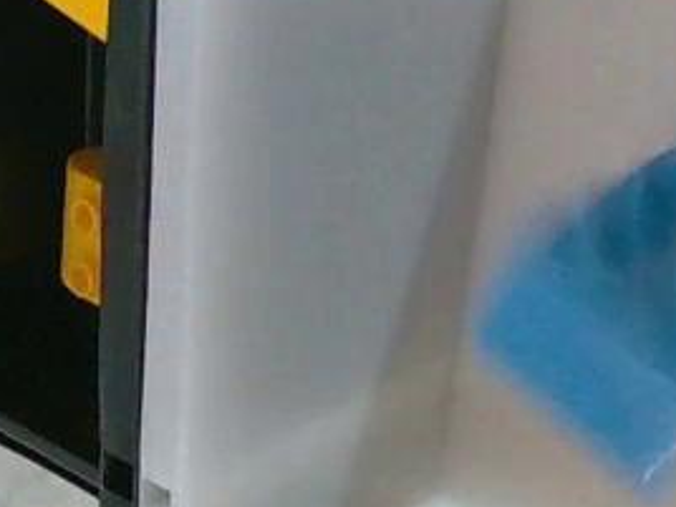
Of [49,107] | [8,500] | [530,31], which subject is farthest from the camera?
[8,500]

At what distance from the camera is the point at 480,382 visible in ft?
0.690

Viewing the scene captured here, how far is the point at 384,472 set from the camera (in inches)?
7.83

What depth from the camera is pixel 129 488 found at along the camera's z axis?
0.159 metres

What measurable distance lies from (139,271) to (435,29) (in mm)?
61

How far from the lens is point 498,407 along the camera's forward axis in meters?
0.209

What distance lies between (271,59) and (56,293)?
146 millimetres

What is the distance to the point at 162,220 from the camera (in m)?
0.140

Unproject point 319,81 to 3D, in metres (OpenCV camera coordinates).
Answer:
(-0.002, -0.025, 0.144)

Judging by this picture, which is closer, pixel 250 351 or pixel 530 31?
pixel 250 351

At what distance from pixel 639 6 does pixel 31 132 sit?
0.485 ft

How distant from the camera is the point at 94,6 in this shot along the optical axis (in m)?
0.206

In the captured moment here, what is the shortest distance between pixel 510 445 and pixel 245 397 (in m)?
0.076

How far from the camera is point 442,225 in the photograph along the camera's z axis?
0.186 metres

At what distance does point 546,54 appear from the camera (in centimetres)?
18.5

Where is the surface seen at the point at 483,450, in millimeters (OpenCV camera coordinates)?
(32, 43, 214)

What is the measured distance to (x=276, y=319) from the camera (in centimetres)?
15.4

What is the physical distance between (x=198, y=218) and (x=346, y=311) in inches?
1.58

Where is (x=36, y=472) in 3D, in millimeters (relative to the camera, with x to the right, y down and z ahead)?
(-94, 69, 326)

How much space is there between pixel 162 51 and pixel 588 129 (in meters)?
0.086

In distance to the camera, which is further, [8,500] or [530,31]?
[8,500]

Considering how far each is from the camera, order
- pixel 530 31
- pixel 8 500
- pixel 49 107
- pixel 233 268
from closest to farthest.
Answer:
pixel 233 268 → pixel 530 31 → pixel 49 107 → pixel 8 500
